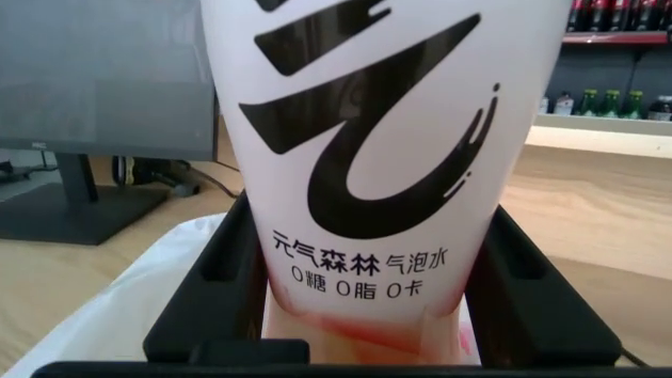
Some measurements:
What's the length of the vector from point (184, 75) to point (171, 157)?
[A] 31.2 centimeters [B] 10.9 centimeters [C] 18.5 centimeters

B

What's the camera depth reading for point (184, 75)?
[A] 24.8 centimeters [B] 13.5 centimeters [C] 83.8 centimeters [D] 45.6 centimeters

D

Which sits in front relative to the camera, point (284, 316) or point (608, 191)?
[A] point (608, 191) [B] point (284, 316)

B

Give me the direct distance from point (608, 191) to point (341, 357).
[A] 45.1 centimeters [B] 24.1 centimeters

A

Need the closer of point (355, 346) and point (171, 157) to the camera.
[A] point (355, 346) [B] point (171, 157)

A

